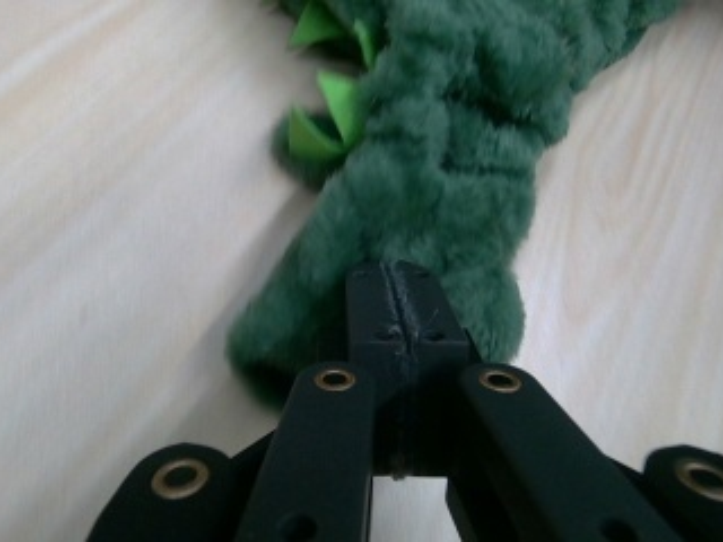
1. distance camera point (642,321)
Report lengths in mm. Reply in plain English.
Point (642,321) has a depth from the camera of 143 mm.
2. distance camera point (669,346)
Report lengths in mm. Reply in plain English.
Point (669,346) has a depth from the camera of 142 mm.
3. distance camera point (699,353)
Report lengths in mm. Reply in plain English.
Point (699,353) has a depth from the camera of 144 mm.
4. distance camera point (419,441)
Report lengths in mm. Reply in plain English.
Point (419,441) has a depth from the camera of 79 mm.
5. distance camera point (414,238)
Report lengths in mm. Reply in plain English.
Point (414,238) has a depth from the camera of 101 mm.
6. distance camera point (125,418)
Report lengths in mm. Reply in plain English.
Point (125,418) has a depth from the camera of 96 mm.
